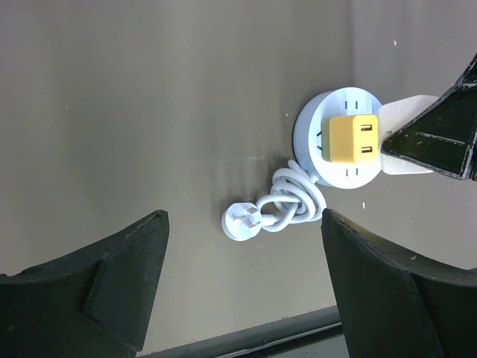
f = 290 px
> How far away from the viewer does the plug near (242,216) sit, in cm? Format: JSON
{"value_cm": 27.3}
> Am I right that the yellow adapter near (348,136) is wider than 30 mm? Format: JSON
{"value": true}
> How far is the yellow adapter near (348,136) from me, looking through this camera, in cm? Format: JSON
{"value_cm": 24.1}
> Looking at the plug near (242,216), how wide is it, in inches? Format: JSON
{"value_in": 1.5}
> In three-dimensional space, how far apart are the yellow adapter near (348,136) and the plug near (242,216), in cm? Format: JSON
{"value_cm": 11.7}
